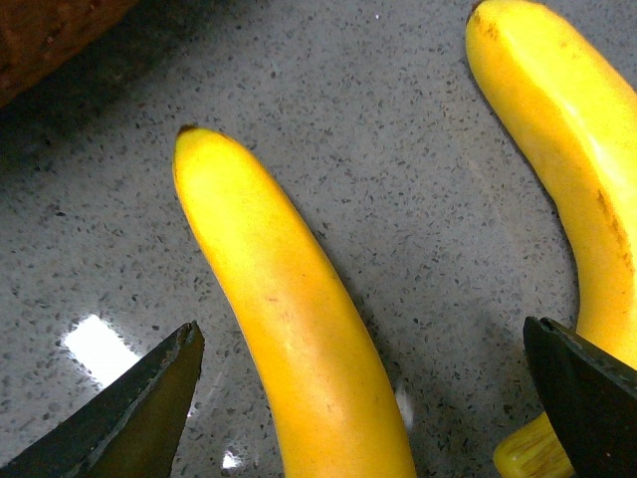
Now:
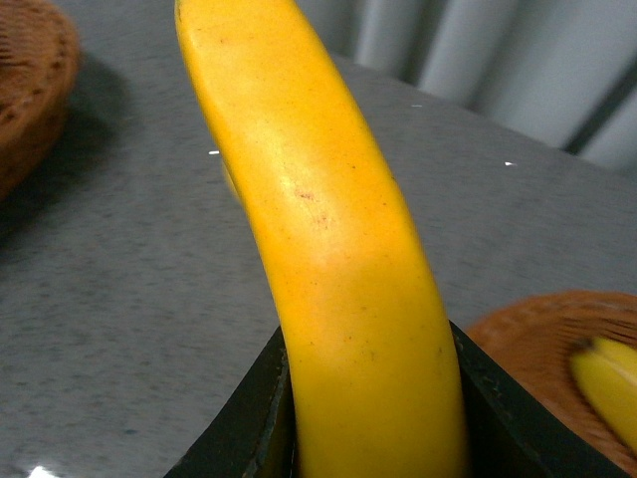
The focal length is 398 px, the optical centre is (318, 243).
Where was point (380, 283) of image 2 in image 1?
moved
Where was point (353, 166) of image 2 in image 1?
moved
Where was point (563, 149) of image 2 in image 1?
out of view
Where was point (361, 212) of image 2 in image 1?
moved
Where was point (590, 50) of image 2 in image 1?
out of view
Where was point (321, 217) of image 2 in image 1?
moved
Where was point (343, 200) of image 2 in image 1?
moved
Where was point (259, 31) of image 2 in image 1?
moved
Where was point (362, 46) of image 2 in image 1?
out of view
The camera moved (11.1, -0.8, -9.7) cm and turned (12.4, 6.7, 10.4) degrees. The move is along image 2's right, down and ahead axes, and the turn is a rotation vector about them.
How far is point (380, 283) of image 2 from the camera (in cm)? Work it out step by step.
Same point in image 1: it moved, so can't triangulate
Estimated depth ≈ 7.0 cm
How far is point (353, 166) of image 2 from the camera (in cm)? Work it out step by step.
Same point in image 1: it moved, so can't triangulate
Estimated depth ≈ 7.6 cm
